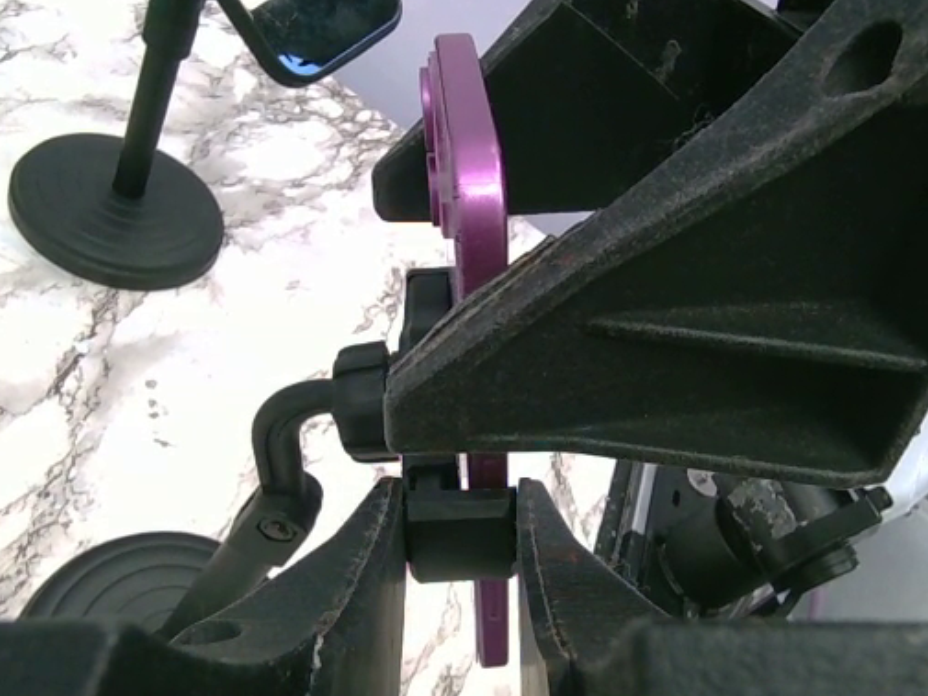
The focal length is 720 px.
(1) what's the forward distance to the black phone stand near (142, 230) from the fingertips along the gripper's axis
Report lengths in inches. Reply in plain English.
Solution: 10.0 in from the fingertips.
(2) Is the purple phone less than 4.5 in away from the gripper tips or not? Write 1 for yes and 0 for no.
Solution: 1
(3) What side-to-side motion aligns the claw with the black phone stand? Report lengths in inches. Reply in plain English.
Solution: For the black phone stand: 7.6 in to the left.
